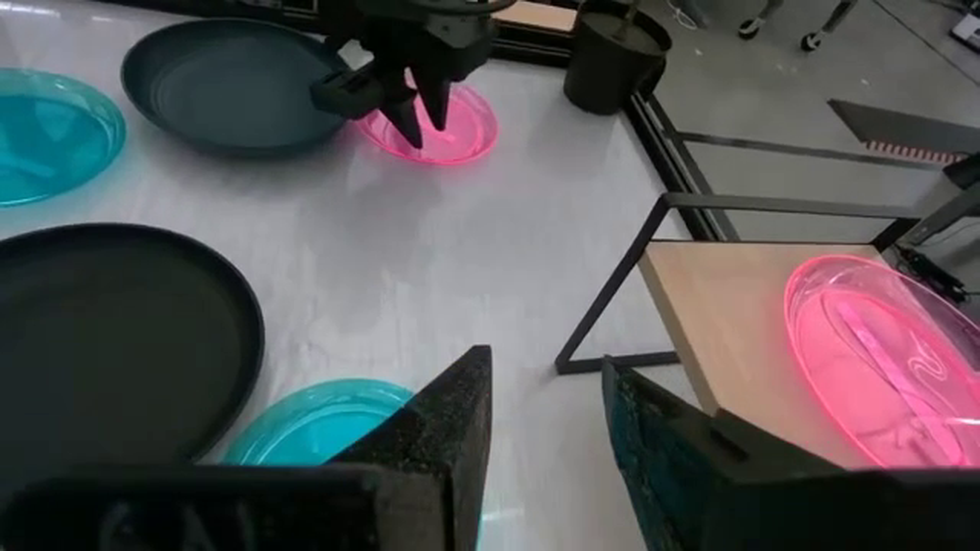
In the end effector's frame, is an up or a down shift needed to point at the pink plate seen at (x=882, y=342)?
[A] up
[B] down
[B] down
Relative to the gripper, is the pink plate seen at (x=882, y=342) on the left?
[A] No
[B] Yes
[A] No
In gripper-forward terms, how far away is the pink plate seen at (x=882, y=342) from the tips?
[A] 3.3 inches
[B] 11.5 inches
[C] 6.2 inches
[C] 6.2 inches
